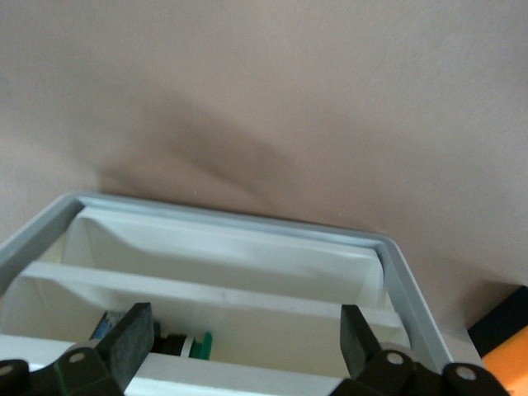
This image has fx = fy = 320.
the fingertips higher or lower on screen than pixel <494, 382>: higher
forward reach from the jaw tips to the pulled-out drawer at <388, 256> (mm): 98
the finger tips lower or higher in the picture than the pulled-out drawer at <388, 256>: lower
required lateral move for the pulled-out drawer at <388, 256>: right
